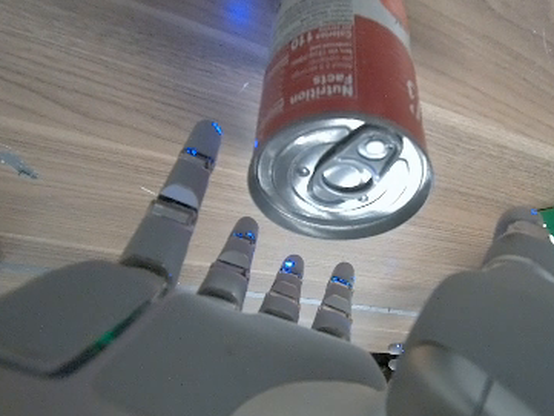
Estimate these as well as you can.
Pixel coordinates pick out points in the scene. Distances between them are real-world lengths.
The spot at (75, 0) and the spot at (115, 232) sit about 22.8 cm from each other.
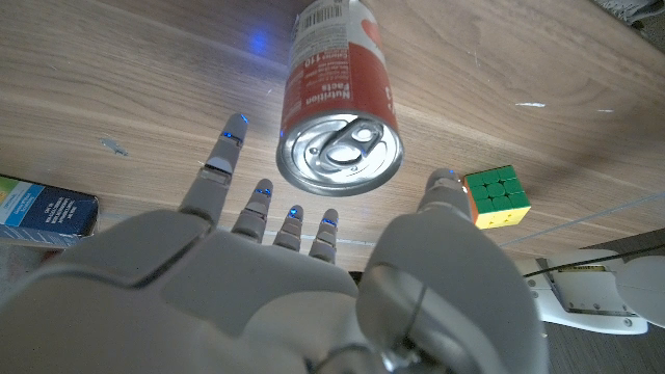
The spot at (188, 58) and the spot at (344, 179) sit about 15.3 cm from each other.
